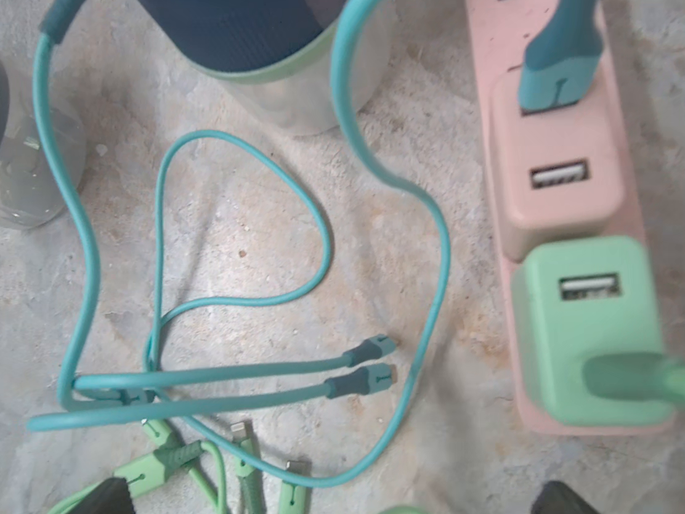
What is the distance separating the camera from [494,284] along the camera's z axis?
0.178 metres

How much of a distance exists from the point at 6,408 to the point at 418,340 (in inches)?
9.52

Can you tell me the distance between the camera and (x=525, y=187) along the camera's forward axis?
10.7 cm

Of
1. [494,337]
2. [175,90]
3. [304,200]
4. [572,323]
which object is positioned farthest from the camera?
[175,90]

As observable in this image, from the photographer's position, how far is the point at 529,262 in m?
0.108

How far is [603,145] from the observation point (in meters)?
0.103

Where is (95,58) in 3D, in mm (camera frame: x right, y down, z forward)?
(-161, -120, 266)

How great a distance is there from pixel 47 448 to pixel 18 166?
14.4cm

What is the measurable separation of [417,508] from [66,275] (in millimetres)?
225

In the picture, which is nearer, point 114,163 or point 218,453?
point 218,453

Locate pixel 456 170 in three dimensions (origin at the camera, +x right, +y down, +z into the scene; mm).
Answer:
(51, -36, 190)

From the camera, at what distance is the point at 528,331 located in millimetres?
112

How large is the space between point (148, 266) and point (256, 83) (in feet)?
0.399

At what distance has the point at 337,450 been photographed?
0.183 m

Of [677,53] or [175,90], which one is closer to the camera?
[677,53]

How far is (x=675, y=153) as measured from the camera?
169 mm

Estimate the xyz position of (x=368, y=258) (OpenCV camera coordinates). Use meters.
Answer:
(0.012, 0.001, 0.194)

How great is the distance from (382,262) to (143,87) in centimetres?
18.1

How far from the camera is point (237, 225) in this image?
216mm

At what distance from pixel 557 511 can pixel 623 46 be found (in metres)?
0.180

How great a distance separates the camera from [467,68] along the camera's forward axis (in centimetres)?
19.7

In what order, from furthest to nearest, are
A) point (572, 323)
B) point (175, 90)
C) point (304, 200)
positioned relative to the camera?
point (175, 90)
point (304, 200)
point (572, 323)

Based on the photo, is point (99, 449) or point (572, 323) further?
point (99, 449)
